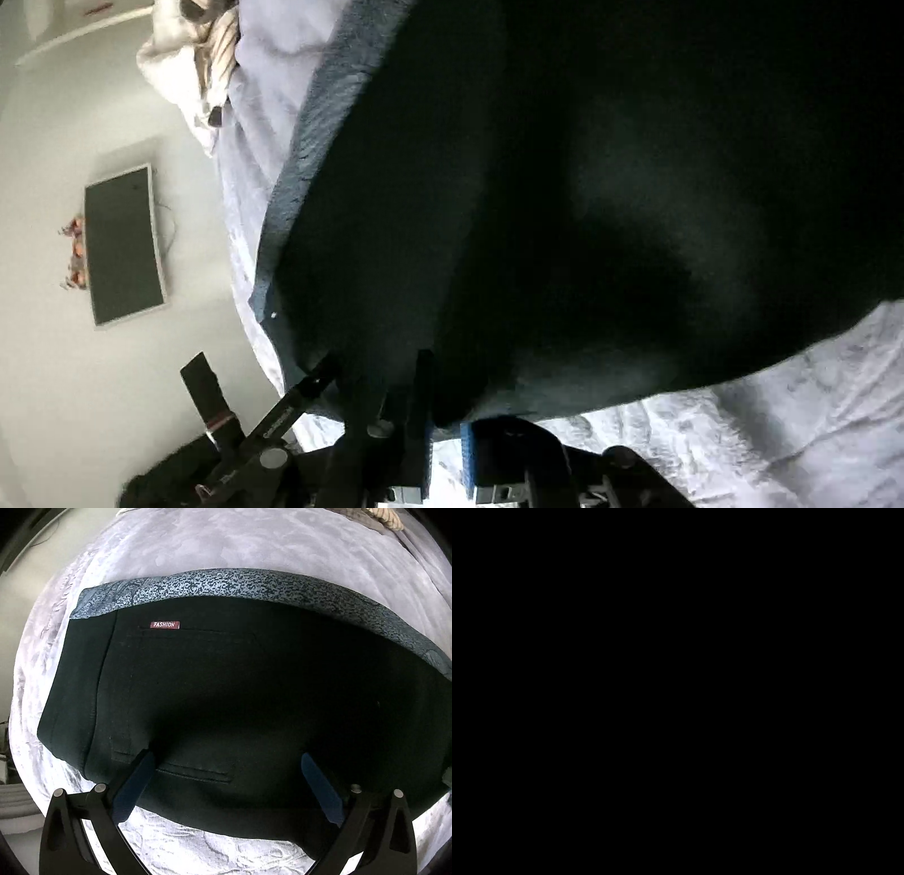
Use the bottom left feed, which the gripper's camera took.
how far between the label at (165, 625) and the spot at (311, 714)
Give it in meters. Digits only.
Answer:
0.124
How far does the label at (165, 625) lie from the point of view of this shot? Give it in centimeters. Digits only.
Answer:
12.2
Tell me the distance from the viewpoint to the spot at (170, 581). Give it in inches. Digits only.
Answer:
4.8
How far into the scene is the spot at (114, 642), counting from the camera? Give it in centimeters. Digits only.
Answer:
13.0
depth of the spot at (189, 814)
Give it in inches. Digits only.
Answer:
4.0
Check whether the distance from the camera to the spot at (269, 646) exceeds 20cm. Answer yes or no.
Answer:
no
